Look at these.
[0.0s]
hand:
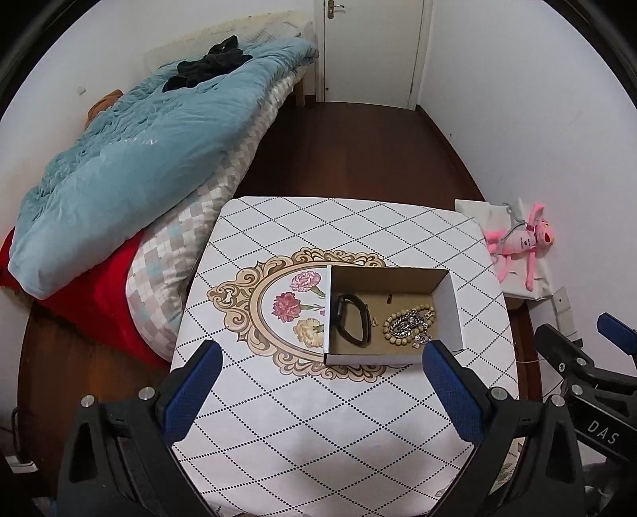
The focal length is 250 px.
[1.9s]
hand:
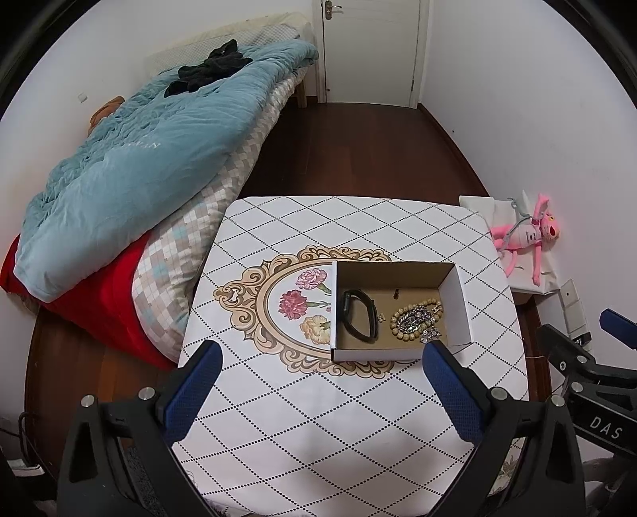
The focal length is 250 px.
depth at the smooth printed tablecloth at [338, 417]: 27.5cm
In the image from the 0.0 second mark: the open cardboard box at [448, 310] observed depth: 30.9cm
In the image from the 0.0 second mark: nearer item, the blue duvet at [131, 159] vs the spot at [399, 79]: the blue duvet at [131, 159]
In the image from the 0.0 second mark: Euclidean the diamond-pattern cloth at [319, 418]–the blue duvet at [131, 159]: 54.8cm
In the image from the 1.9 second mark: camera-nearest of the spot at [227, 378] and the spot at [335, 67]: the spot at [227, 378]
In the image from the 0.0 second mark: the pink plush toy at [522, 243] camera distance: 65.6cm
